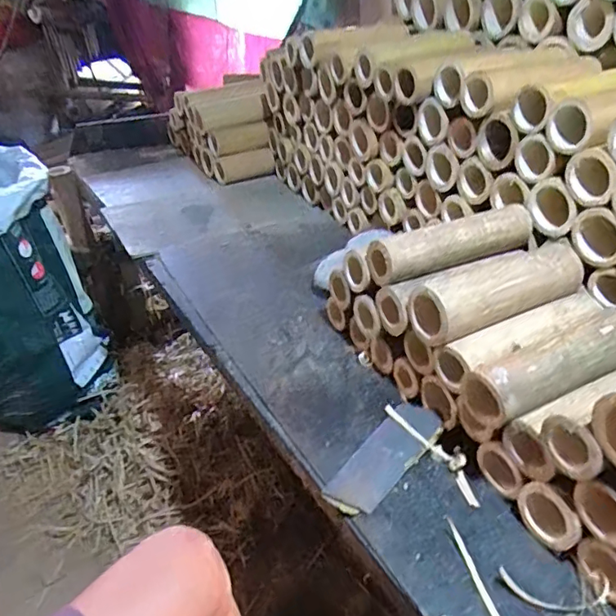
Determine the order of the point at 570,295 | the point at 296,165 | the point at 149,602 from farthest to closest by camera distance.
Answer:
the point at 296,165, the point at 570,295, the point at 149,602

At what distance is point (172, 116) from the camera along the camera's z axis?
1217 millimetres

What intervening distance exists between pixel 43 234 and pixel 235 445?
0.58 meters

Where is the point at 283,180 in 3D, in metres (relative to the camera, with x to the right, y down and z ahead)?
(-0.051, -0.264, 1.104)

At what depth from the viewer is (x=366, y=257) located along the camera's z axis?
551mm

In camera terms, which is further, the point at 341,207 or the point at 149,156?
the point at 149,156

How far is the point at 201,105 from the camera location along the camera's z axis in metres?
1.07

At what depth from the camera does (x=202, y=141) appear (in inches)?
43.31

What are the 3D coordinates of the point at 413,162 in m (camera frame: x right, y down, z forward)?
(0.145, -0.198, 0.730)

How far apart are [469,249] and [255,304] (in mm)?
304

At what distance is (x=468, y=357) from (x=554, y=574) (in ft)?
0.58

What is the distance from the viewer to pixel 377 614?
0.91m

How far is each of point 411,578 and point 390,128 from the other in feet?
1.86

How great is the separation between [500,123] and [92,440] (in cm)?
100.3

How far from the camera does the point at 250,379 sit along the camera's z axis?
60.5 centimetres

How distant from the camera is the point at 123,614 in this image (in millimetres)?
463

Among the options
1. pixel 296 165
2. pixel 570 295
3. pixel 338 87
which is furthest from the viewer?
pixel 296 165

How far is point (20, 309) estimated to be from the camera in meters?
1.04

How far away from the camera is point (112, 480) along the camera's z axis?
1.09 metres

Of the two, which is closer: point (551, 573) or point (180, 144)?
point (551, 573)

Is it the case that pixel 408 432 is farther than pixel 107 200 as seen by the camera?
No

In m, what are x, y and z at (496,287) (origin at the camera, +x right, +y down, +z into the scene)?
(0.174, -0.019, 0.494)

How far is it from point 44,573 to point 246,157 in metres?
0.91
